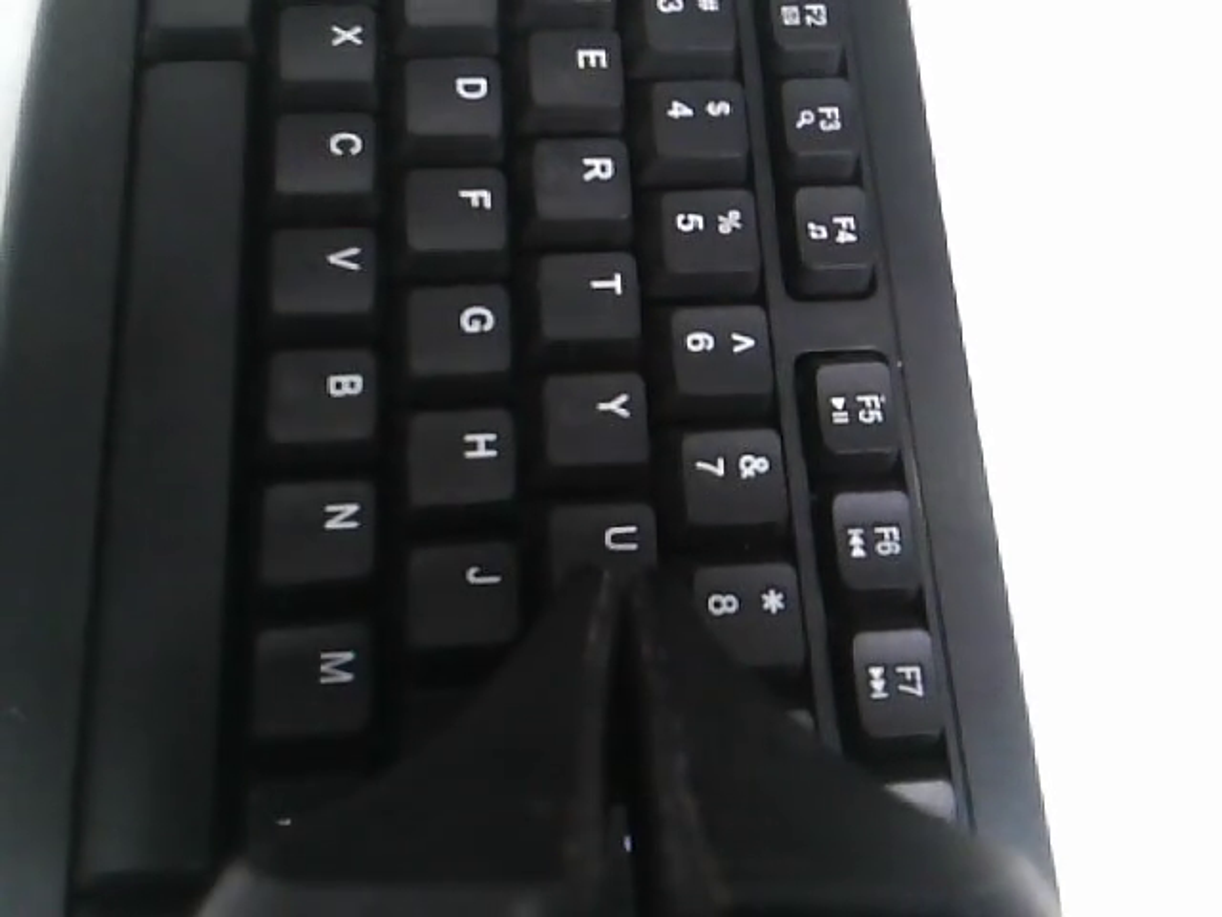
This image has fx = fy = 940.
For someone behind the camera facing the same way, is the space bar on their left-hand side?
Yes

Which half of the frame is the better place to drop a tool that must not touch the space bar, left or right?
Right

